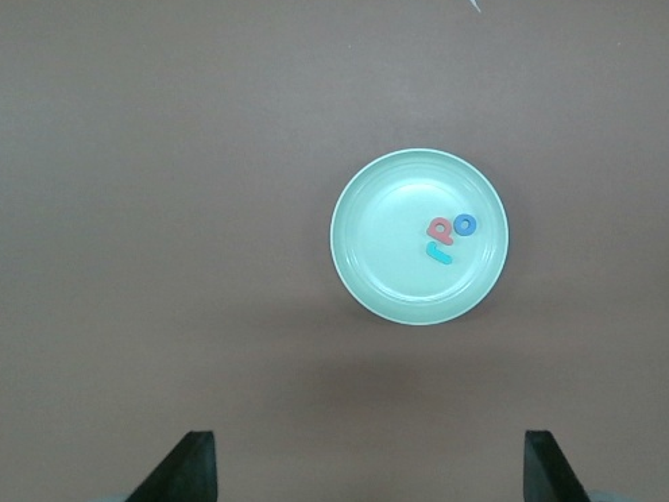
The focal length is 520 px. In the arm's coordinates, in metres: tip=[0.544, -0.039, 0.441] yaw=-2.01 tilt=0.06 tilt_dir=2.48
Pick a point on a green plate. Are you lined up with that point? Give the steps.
Green plate: pixel (417, 269)
Spot straight below the gripper: (400, 244)
Offset right in the picture ≈ 0.018 m
Offset up in the picture ≈ -0.029 m
Picture right, in the arm's axes = (cos(yaw), sin(yaw)) = (cos(-2.01), sin(-2.01)) = (-0.425, -0.905)
Picture up, in the arm's axes = (-sin(yaw), cos(yaw)) = (0.905, -0.425)
Move = offset right * picture right + offset up * picture up = 0.018 * (-0.425, -0.905) + (-0.029) * (0.905, -0.425) = (-0.034, -0.004) m
Target = tip + move = (0.544, -0.039) + (-0.034, -0.004) = (0.510, -0.043) m
Length of the move = sqrt((-0.034)^2 + (-0.004)^2) = 0.034 m
Lined up (within 0.02 m)? 0.034 >= 0.02, so no
